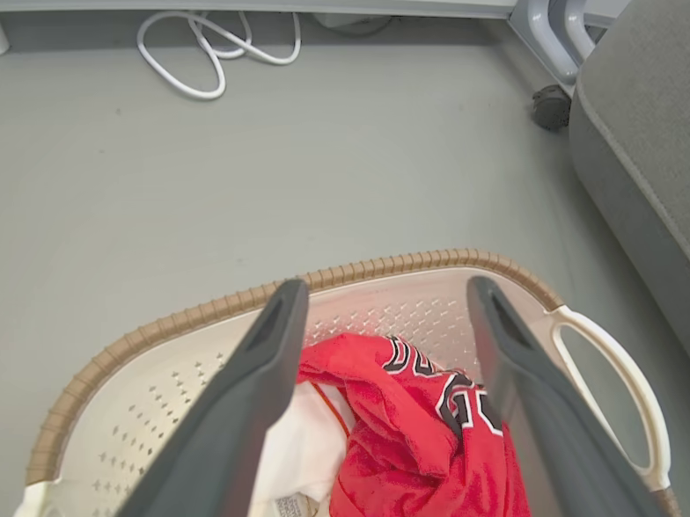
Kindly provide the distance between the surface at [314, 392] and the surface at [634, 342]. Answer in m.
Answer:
0.364 m.
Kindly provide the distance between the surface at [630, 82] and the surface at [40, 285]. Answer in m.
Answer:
0.570 m.
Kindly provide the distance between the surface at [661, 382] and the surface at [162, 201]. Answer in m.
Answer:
0.549 m.
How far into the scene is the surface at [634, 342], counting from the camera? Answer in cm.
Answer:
44.0 cm.
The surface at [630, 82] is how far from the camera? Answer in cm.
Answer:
39.0 cm.
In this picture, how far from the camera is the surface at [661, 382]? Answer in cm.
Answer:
41.7 cm.
